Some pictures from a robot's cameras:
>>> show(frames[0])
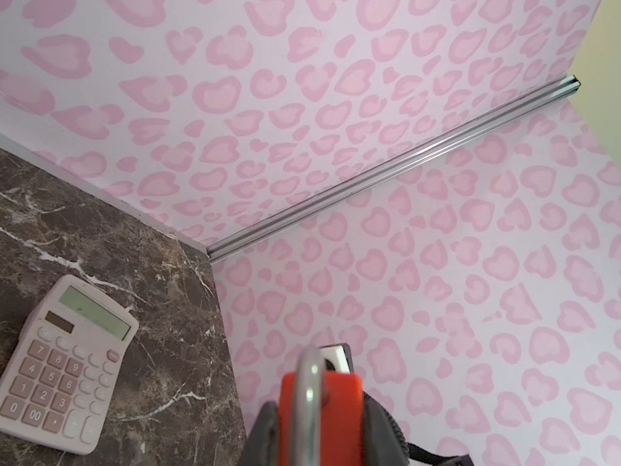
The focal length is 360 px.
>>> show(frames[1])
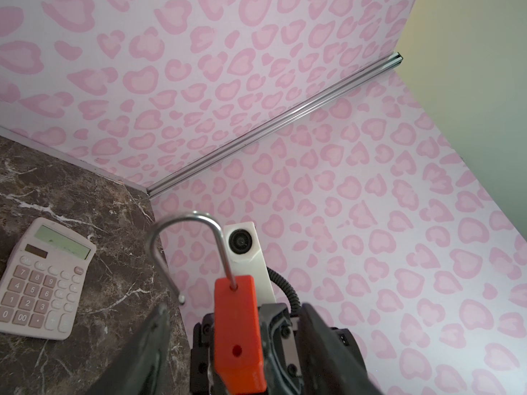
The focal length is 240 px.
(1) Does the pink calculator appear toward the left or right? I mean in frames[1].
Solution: left
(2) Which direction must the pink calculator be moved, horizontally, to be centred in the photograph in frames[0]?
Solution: right
